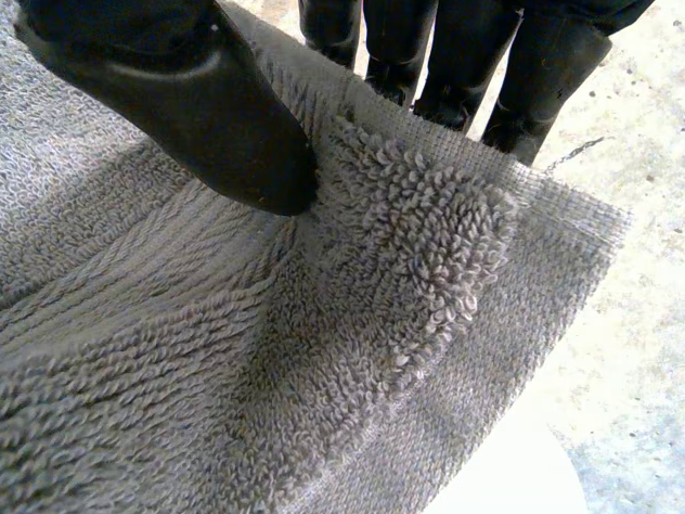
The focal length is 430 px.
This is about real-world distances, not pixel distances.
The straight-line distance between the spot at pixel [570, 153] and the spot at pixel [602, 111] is 4.8 centimetres.
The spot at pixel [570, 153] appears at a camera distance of 42.5 centimetres.
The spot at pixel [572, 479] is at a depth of 46.6 centimetres.
